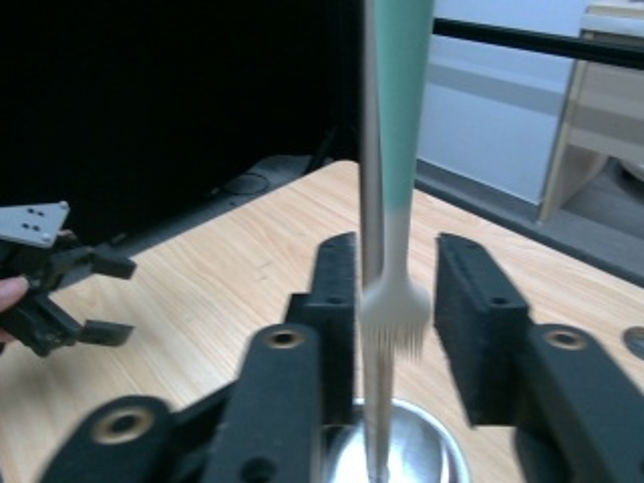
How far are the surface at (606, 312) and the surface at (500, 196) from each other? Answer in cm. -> Around 131.5 cm.
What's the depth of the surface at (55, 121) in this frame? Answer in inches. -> Around 47.3 in.
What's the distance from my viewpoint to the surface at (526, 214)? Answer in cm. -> Around 161.8 cm.
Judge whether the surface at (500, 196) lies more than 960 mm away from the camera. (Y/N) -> Y.
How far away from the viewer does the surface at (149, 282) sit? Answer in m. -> Around 0.571 m.
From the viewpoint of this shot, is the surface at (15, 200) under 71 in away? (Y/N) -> Y.
